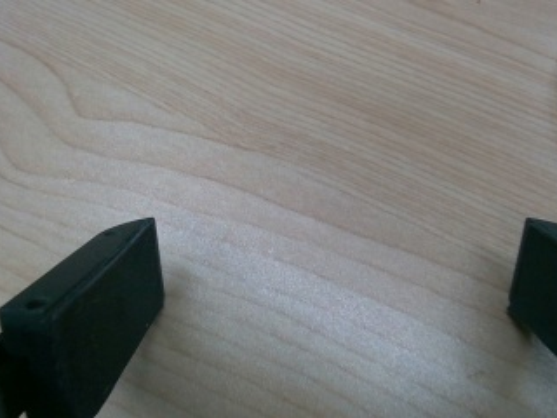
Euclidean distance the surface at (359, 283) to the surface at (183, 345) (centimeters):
4.7
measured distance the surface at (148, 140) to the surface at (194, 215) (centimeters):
3.1
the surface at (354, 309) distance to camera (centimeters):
9.6
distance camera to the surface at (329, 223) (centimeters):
10.6
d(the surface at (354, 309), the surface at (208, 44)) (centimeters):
10.7
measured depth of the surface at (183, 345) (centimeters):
9.5
